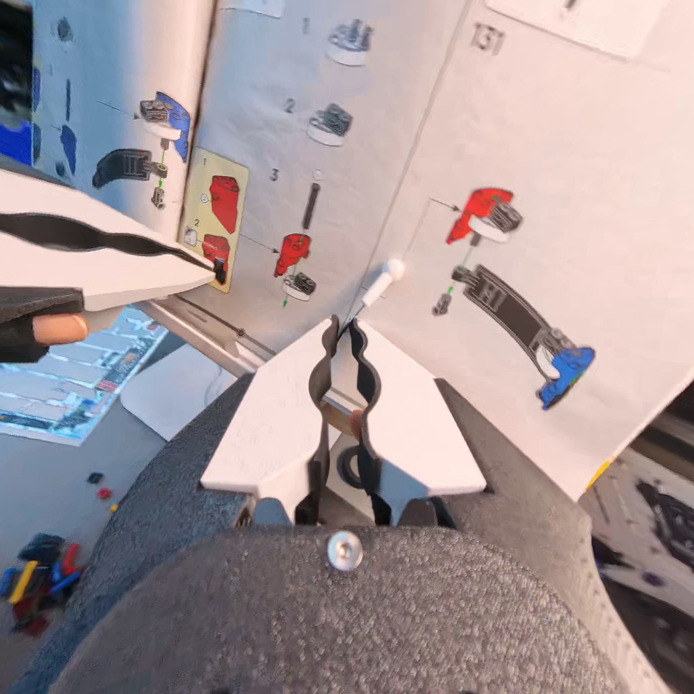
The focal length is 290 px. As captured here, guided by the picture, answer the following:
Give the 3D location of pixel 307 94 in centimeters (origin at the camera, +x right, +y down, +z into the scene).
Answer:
(-1.8, -11.6, 13.3)

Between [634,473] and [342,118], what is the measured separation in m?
0.269

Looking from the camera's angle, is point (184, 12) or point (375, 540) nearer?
point (375, 540)

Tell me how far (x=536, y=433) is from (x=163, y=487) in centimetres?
14.6

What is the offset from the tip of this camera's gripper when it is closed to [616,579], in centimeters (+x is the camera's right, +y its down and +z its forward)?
(21.2, 19.7, 7.6)

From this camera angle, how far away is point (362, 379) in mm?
107

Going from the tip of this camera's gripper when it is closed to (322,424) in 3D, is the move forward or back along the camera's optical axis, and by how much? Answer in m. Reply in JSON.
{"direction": "back", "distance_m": 0.075}

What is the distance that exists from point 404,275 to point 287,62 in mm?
110

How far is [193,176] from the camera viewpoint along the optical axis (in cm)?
16.1

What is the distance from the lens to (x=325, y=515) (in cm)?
27.6

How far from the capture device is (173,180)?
0.157 m

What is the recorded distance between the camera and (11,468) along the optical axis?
9.85 inches

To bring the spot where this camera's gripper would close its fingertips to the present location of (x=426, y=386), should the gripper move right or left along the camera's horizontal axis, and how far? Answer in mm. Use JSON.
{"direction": "right", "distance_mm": 25}

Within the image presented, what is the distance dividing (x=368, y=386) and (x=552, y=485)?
0.056 meters

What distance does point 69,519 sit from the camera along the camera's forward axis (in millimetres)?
235

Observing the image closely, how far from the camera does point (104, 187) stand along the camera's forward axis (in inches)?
6.57

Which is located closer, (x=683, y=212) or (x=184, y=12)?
(x=683, y=212)

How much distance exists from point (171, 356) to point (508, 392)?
364 millimetres

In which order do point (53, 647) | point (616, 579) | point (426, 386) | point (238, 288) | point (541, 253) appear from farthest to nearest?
point (616, 579) > point (238, 288) > point (541, 253) > point (426, 386) > point (53, 647)

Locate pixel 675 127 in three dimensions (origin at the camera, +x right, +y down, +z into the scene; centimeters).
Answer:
(10.9, -7.3, 9.7)

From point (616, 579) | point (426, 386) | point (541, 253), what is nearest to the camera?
point (426, 386)

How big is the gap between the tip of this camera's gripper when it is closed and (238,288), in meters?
0.068

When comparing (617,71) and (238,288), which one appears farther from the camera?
(238,288)

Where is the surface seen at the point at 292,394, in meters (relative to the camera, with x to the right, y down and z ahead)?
(-0.016, 0.014, 0.087)

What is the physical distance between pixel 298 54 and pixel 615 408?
0.206 m

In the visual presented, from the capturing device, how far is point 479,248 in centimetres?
12.7

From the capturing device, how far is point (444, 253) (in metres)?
0.132
